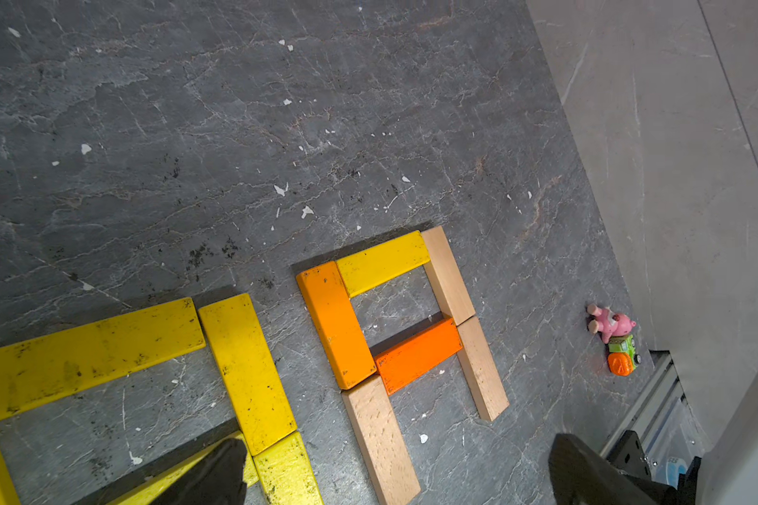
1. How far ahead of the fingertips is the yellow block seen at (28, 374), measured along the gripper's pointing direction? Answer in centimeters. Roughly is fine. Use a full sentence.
Projected onto the approach axis, the distance from the fingertips to the yellow block seen at (28, 374) comes to 5 cm.
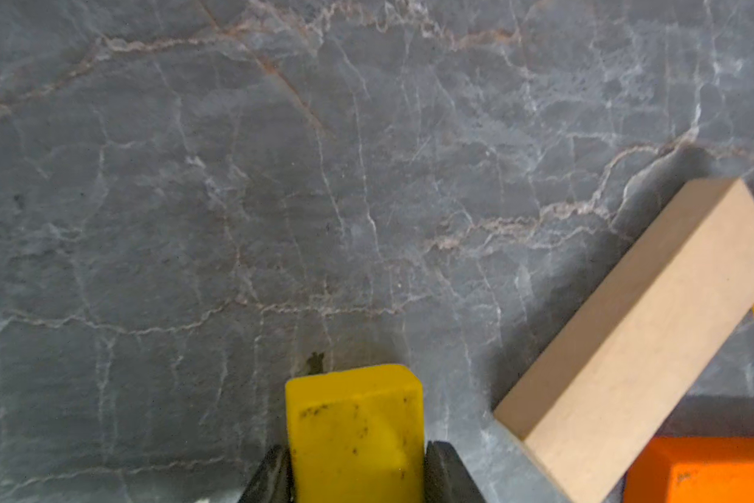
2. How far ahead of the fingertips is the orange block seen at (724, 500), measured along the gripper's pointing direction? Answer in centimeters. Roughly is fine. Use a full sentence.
Projected onto the approach axis, the distance from the fingertips to the orange block seen at (724, 500) comes to 1 cm.
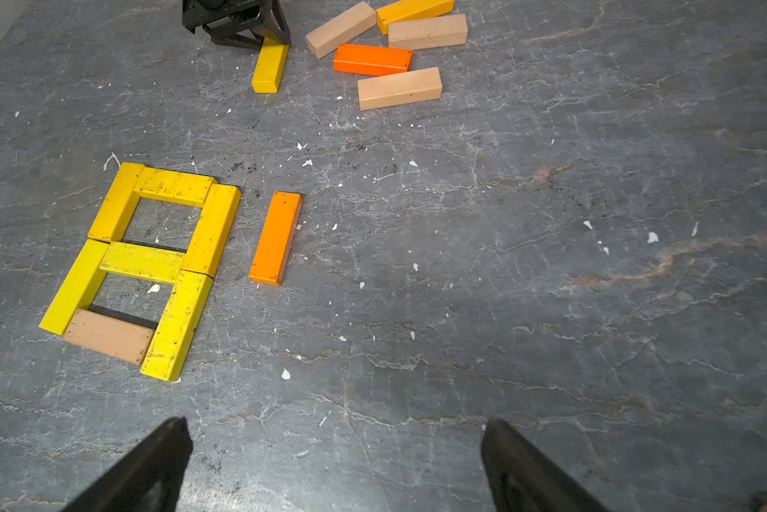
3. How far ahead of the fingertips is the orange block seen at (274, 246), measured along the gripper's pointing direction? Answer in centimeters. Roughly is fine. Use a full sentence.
Projected onto the approach axis, the distance from the fingertips to the orange block seen at (274, 246) comes to 20 cm.
